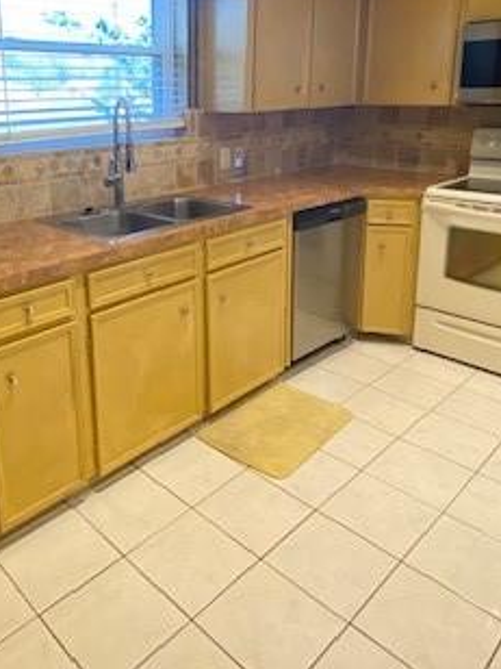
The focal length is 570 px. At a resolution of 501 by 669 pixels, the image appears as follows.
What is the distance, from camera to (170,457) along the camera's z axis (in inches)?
96.6

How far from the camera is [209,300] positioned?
2.42 metres

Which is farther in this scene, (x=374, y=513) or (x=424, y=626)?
(x=374, y=513)

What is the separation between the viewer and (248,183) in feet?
10.5

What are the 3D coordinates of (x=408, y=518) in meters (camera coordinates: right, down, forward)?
(0.51, 0.59, 2.25)

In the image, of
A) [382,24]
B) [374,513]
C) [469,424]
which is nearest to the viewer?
[374,513]

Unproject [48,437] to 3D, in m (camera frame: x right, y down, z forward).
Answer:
(-0.69, 0.33, 1.94)

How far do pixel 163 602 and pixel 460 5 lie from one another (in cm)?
319

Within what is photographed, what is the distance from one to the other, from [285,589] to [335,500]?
1.46 feet

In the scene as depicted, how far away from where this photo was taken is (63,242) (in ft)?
6.40

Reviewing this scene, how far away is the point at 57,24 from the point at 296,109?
5.24 ft

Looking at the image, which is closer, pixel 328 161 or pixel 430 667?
pixel 430 667

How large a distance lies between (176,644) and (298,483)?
0.78 meters

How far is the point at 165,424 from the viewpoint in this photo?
7.89ft

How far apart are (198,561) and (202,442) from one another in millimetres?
629

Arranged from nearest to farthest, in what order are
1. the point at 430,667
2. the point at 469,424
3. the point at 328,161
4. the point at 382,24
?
the point at 430,667 < the point at 469,424 < the point at 382,24 < the point at 328,161

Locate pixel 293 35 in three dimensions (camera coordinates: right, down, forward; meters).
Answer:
(0.24, -1.62, 2.92)

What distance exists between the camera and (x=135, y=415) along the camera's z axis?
7.41 ft

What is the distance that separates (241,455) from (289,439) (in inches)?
9.0

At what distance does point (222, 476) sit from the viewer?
2367mm

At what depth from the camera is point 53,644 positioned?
1.70 m

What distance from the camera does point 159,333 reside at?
2.23 m

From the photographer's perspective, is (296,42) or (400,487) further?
(296,42)
